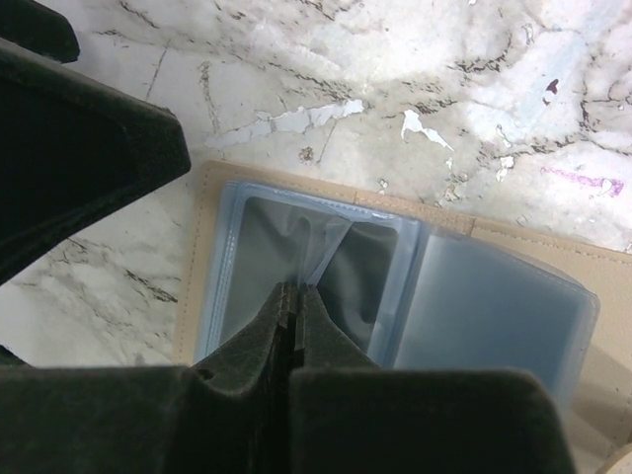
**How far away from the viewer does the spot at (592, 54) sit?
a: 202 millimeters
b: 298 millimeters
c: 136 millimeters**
c

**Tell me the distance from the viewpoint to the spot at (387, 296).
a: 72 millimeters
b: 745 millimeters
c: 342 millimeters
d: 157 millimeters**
d

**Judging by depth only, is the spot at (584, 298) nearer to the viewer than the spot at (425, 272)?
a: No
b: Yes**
b

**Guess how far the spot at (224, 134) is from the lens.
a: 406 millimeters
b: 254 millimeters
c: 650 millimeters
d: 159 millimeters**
d

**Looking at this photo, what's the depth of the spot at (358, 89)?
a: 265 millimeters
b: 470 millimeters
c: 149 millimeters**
c

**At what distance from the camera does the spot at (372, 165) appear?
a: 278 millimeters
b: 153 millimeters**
b

